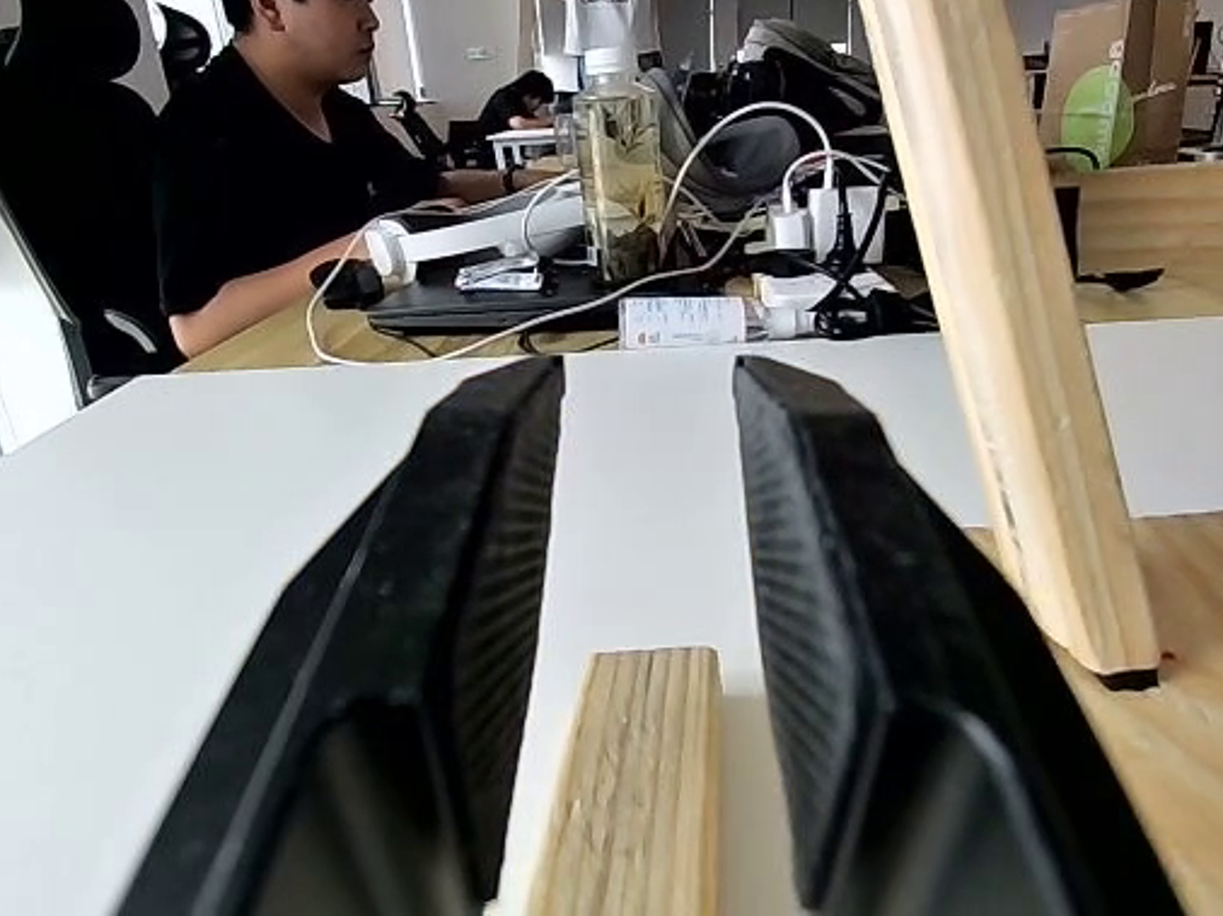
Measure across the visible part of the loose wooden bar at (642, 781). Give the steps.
Actual size ≈ 3.8 cm
Edges: (554, 781), (719, 781)
Size in pixels = 719 − 554 = 165 px
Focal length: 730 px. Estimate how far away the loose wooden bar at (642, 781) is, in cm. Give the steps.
Distance = focal length × actual size ÷ size in pixels = 730 × 3.8 ÷ 165 = 16.8 cm
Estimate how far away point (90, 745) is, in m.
0.22
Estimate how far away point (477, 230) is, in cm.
68.0
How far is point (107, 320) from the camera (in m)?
1.01
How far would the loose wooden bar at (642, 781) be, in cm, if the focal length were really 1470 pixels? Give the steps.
Distance = focal length × actual size ÷ size in pixels = 1470 × 3.8 ÷ 165 = 33.9 cm
